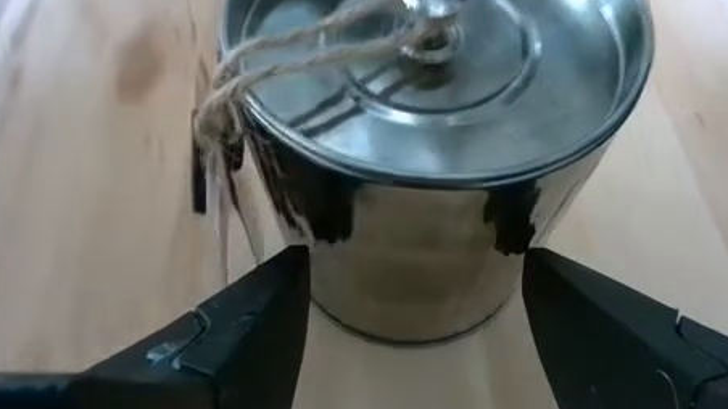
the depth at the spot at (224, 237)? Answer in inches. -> The spot at (224, 237) sits about 6.7 in away.
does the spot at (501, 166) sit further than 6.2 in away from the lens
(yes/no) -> no
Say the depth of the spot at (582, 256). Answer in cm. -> About 16.2 cm from the camera.
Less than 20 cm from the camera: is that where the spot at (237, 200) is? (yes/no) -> yes
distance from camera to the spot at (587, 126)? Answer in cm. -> Approximately 8.5 cm.
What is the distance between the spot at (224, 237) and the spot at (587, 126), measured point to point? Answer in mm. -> I get 120 mm.
